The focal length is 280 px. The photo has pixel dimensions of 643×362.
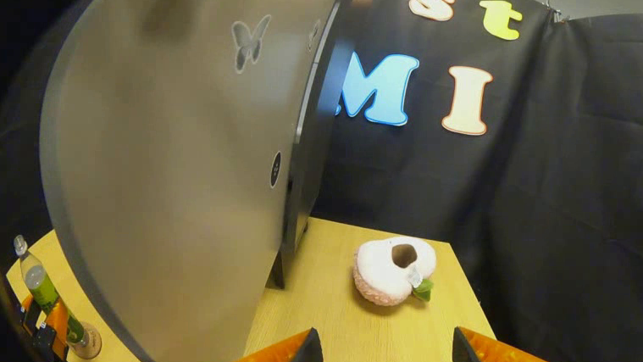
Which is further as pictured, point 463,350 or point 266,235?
point 266,235

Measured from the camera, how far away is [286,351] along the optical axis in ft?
0.357

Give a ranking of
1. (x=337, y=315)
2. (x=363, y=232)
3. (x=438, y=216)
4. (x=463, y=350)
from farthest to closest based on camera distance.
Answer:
(x=438, y=216), (x=363, y=232), (x=337, y=315), (x=463, y=350)

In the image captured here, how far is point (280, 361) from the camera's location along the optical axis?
9.8 centimetres

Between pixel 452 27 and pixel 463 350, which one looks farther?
pixel 452 27

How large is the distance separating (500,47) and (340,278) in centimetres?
105.7

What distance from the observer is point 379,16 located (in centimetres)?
81.9

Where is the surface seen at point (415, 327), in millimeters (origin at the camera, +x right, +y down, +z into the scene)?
(157, 300, 400)

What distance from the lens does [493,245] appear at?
0.730 m

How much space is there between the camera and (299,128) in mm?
345

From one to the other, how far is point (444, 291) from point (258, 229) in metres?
0.454

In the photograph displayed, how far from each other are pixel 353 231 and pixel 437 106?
1.758ft

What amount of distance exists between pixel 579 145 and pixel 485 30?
2.058 feet

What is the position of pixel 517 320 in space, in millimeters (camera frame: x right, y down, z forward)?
(544, 452, 530)

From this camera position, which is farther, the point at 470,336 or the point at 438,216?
the point at 438,216

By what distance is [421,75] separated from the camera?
32.04 inches

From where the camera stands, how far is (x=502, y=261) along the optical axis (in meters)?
0.669

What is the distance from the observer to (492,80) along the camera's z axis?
30.39 inches

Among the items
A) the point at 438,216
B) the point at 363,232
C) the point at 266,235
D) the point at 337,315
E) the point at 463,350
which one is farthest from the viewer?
the point at 438,216

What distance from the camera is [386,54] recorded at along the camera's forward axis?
82.4 centimetres

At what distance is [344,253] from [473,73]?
80.8 centimetres

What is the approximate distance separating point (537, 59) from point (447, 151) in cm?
60.6

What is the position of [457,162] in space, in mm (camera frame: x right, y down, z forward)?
(442, -79, 816)
